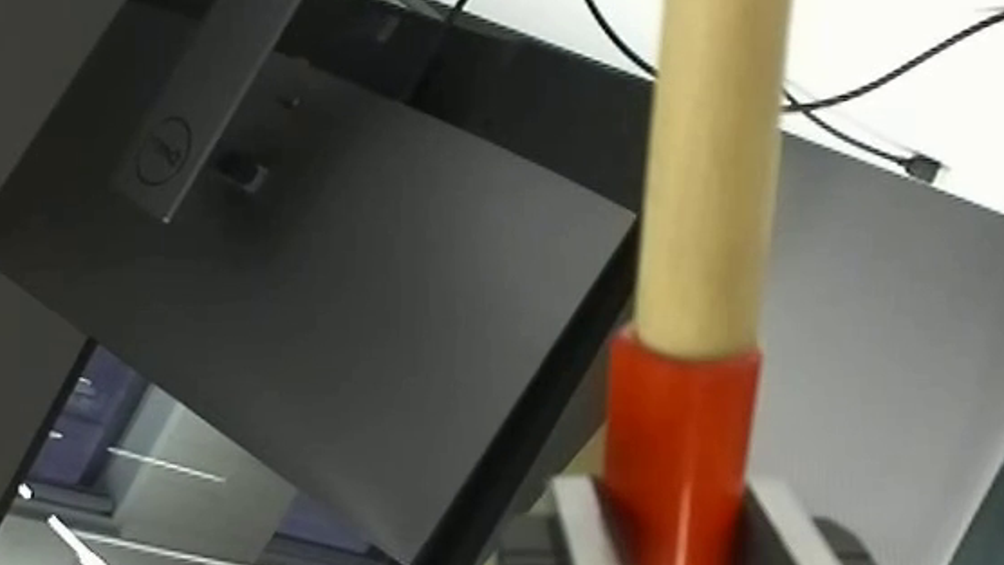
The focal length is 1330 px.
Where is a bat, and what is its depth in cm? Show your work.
Location: (728, 85)
Edge pixels: (640, 219), (770, 233)
Size in the image = sqrt((770 - 640)**2 + (233 - 219)**2) = 131 px
Actual size ~ 1.5 cm
Distance = focal length * actual size / size in the image = 1330 * 1.5 / 131 = 15.2 cm
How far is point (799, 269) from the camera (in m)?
1.743
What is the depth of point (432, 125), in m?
1.003
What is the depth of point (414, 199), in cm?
99.0
